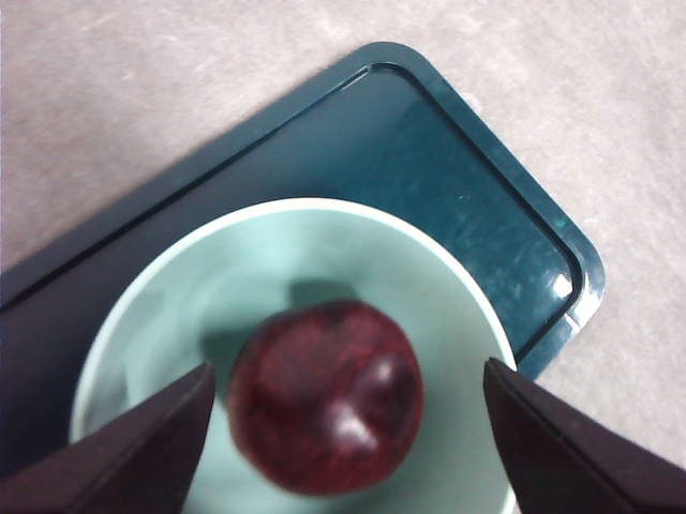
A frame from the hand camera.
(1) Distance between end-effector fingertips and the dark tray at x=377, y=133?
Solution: around 0.135 metres
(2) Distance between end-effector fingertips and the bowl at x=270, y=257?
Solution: around 0.062 metres
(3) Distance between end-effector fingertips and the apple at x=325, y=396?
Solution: around 0.016 metres
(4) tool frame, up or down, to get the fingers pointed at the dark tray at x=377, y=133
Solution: up
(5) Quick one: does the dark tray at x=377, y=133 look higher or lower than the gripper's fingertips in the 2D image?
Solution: higher
